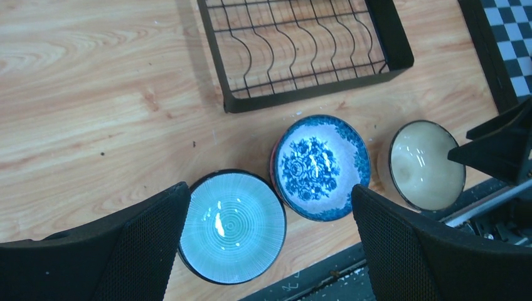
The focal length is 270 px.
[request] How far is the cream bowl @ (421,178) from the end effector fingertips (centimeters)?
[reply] 36.0cm
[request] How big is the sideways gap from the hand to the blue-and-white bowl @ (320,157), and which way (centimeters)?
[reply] 6.2cm to the right
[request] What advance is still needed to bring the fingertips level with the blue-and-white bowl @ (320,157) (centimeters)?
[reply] 14.0cm
